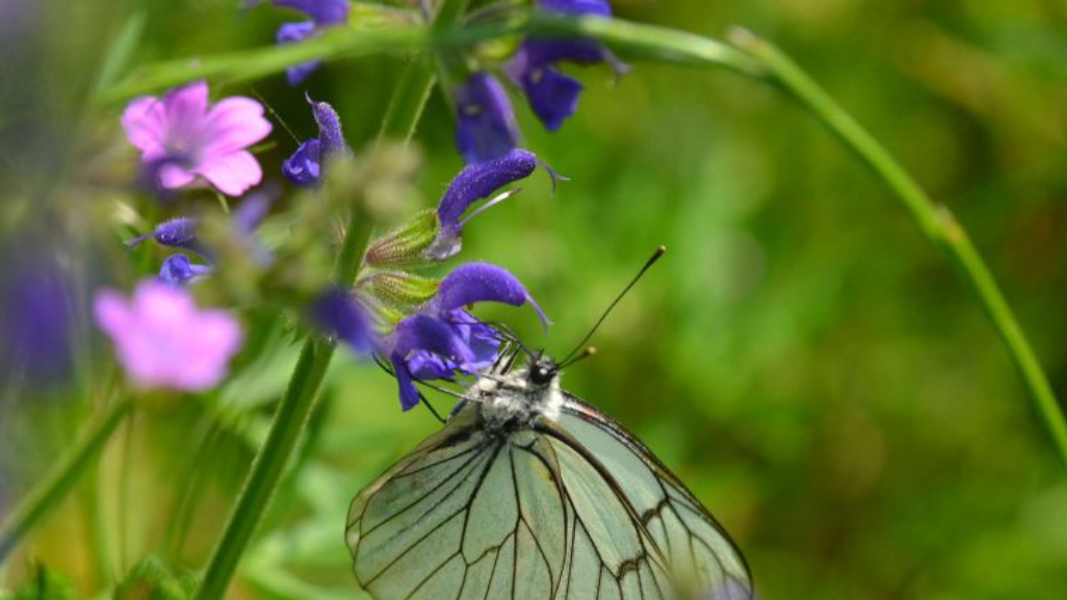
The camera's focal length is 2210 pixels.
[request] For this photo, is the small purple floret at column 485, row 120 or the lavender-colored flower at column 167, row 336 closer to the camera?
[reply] lavender-colored flower
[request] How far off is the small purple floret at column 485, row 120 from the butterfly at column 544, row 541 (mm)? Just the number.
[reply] 67
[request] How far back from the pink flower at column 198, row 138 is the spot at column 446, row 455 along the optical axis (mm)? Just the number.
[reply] 44
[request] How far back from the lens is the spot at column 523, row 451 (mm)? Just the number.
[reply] 313
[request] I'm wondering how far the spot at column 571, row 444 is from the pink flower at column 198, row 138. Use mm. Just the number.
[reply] 78
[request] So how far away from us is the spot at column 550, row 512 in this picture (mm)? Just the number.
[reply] 316
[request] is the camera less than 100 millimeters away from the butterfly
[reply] No
